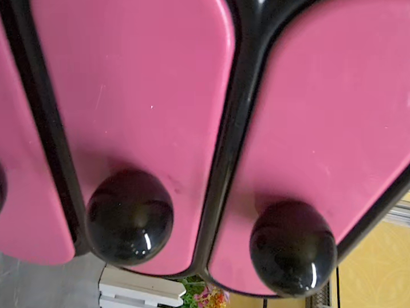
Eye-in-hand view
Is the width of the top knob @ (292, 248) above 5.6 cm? no
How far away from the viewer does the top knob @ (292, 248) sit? 4.9 in
